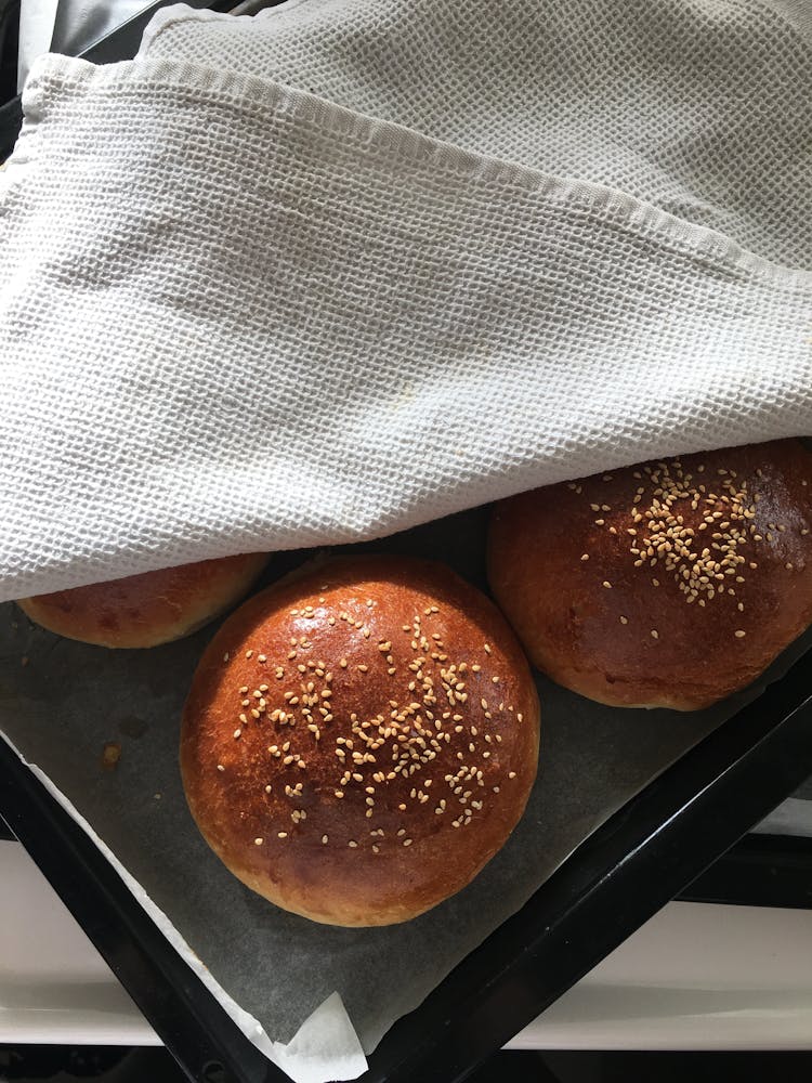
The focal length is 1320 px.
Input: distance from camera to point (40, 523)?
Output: Point (40, 523) sits about 37.3 cm away.
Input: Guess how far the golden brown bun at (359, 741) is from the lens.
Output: Close to 38.5 cm.
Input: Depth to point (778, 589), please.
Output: The camera is 40.0 cm from point (778, 589).
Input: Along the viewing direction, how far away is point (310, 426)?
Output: Somewhere near 39.0 cm.
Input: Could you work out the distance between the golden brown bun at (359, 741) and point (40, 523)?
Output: Roughly 11.1 cm in a straight line.
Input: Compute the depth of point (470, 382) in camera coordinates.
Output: 39.1 cm.
